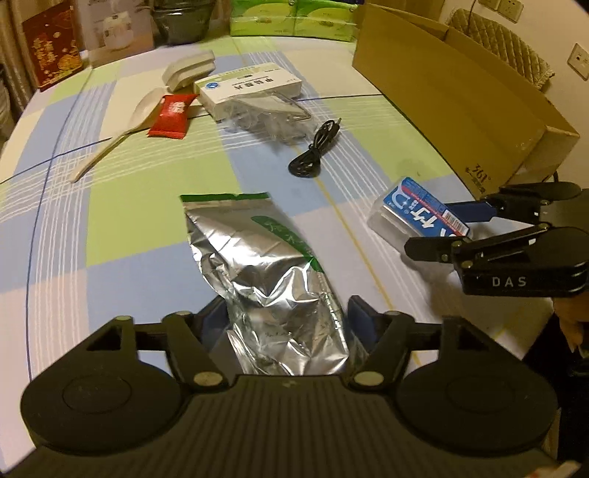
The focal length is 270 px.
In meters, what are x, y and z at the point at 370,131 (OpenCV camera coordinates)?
(0.099, -0.124, 0.309)

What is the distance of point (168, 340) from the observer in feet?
0.253

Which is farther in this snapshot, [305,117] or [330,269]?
[305,117]

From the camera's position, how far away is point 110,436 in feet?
0.112

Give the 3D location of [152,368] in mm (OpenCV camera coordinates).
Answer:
(-35, 35, 58)

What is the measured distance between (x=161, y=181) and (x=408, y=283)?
0.234 meters

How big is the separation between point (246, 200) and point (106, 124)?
10.27 inches

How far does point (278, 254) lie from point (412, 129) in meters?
0.300

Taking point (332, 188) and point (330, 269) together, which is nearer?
point (330, 269)

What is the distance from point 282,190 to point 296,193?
0.013m

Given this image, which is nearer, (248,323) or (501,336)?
(248,323)

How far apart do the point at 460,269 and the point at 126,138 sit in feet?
1.120

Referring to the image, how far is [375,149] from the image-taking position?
0.289m

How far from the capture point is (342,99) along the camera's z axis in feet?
1.125

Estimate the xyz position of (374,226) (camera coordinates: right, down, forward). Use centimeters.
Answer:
(7.1, -0.6, 22.2)

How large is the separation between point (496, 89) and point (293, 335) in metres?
0.288

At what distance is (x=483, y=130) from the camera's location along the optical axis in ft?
0.740

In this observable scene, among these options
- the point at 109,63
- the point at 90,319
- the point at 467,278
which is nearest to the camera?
the point at 467,278

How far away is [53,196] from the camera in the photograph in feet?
0.688

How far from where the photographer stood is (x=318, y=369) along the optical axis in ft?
0.379

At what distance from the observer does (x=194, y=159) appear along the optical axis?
0.252 meters

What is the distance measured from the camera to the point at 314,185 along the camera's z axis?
0.248 m

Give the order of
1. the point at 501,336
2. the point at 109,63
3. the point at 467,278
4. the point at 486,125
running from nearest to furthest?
the point at 467,278 < the point at 501,336 < the point at 486,125 < the point at 109,63
